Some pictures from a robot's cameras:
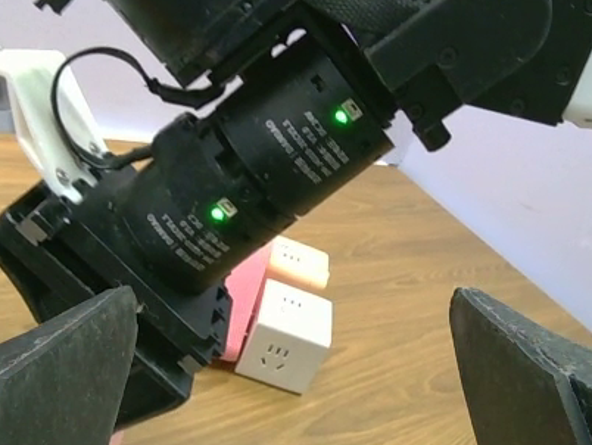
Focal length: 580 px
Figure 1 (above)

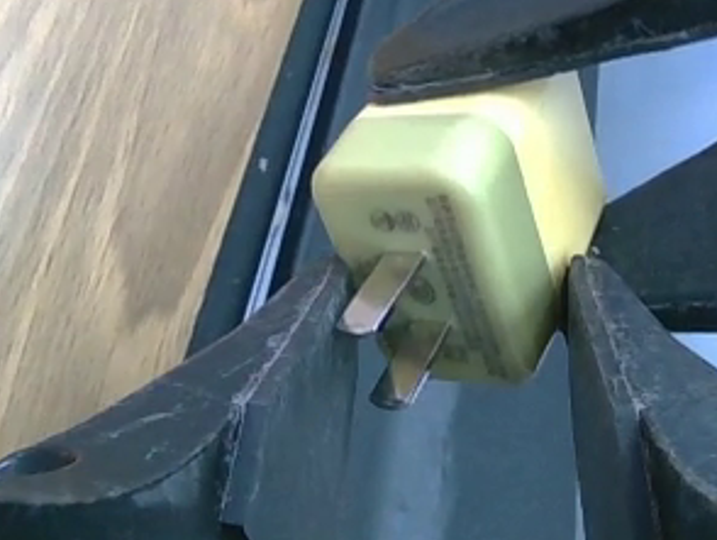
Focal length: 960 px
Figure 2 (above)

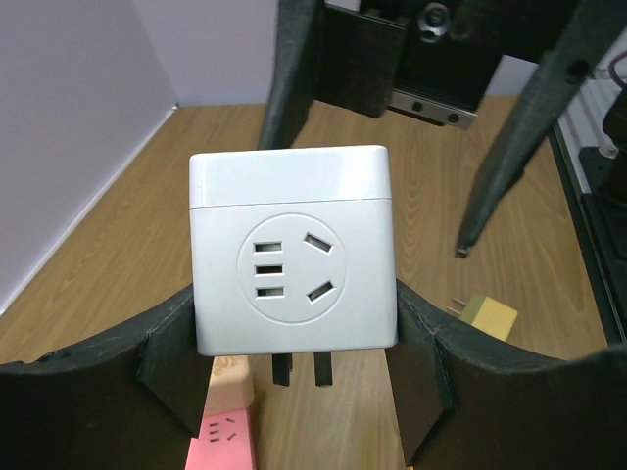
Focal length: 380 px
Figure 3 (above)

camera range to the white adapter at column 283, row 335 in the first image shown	0.43 m
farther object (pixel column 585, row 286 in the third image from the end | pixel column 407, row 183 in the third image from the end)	pixel column 407, row 183 in the third image from the end
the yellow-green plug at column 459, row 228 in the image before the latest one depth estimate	0.12 m
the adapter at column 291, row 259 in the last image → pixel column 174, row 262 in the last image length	0.44 m
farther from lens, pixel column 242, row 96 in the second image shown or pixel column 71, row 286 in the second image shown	pixel column 242, row 96 in the second image shown
